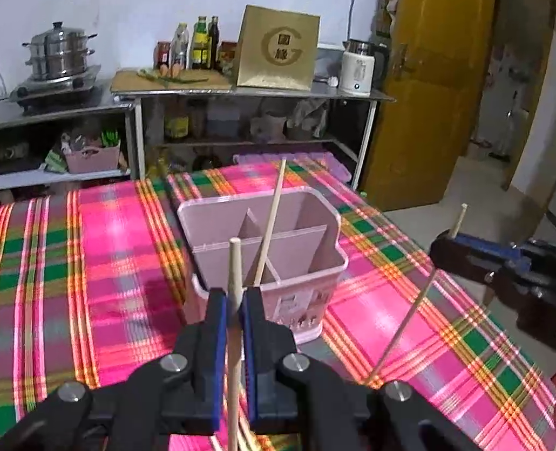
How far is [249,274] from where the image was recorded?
1.037 feet

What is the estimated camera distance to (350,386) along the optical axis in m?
0.08

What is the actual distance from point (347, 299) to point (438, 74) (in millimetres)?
1620

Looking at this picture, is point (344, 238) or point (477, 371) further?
point (344, 238)

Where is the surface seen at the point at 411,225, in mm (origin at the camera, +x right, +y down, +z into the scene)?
(799, 8, 1877)

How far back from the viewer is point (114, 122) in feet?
3.52

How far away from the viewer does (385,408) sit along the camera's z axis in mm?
64

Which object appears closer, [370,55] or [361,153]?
[370,55]

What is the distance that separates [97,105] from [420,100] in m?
1.52

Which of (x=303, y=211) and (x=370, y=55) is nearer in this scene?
(x=303, y=211)

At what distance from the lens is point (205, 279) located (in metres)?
0.29

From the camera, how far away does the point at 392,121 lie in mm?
1542

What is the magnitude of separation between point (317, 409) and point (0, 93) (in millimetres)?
1773

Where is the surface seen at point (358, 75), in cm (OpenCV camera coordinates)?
(35.5, -62.0, 126.6)

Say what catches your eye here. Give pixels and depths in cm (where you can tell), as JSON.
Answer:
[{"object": "gold box", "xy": [279, 54], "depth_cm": 111.0}, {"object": "yellow door", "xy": [436, 56], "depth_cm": 144.0}, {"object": "kettle", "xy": [358, 73], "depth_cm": 126.0}, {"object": "pink divided utensil holder", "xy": [275, 256], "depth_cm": 32.5}, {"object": "wooden chopstick", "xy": [234, 359]}, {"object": "steamer pot", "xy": [56, 54], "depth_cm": 88.8}]

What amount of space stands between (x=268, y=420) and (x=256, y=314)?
4.0cm

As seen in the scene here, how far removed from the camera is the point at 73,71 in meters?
0.97

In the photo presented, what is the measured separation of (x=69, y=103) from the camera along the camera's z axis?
938 millimetres
